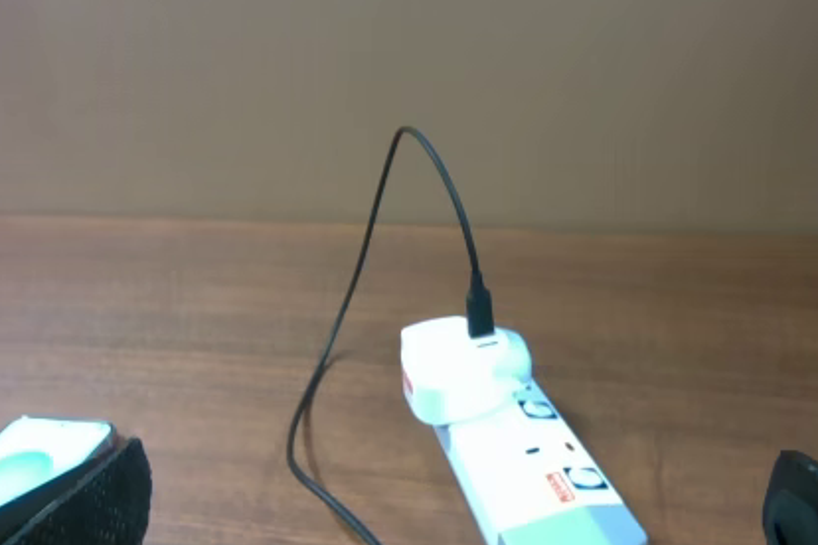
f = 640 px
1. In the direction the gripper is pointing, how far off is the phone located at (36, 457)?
196 mm
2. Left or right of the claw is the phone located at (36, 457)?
left
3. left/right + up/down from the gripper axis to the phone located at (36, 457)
233 mm left; 180 mm down
